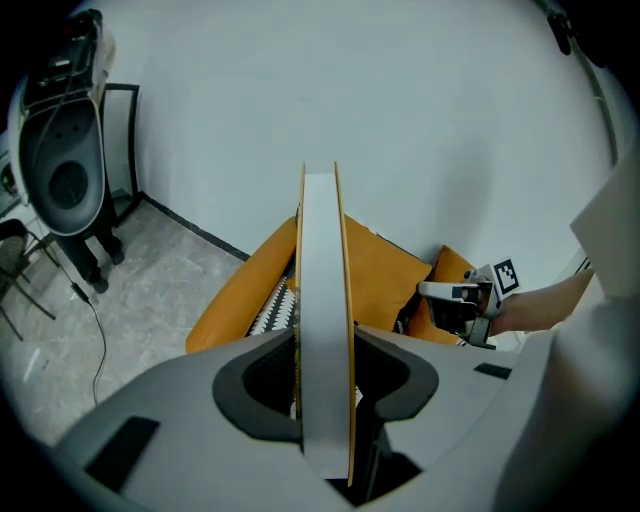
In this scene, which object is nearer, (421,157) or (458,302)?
(458,302)

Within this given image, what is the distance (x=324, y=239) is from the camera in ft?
0.337

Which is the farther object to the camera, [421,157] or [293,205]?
[293,205]

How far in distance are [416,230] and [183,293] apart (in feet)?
4.304

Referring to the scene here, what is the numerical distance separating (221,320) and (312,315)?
0.977 feet

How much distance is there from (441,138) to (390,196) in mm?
344

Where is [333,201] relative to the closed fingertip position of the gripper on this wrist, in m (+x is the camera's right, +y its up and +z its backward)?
(0.001, 0.096, -0.002)

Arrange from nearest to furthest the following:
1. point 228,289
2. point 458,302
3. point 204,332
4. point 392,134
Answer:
point 458,302 → point 204,332 → point 228,289 → point 392,134

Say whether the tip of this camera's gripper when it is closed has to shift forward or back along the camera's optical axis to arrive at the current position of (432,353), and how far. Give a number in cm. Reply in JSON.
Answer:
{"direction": "back", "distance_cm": 5.4}

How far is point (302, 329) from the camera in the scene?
8.9 cm

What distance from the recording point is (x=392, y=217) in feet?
2.191

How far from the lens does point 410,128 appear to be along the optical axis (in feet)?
1.453

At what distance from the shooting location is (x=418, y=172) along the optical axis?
1.750 ft

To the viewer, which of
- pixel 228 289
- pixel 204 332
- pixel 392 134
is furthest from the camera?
pixel 392 134

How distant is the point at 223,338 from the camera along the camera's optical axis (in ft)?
0.851

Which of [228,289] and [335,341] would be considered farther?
[228,289]

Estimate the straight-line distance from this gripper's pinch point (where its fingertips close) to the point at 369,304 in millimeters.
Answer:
499

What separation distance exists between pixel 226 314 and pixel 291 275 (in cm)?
36.0

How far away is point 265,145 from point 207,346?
77.7 cm

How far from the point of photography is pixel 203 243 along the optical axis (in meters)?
0.945

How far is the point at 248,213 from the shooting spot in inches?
31.24

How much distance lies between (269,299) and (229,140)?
2.583ft

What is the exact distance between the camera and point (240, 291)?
1.124ft

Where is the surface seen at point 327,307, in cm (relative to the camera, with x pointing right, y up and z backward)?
(0.4, -3.2, -9.1)

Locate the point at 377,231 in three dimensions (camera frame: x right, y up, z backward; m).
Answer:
(0.278, 0.125, -0.719)

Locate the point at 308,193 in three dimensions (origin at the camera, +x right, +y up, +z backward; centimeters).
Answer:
(-1.0, 5.1, -11.6)

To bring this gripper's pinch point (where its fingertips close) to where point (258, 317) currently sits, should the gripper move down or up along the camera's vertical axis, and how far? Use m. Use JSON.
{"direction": "down", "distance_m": 0.153}
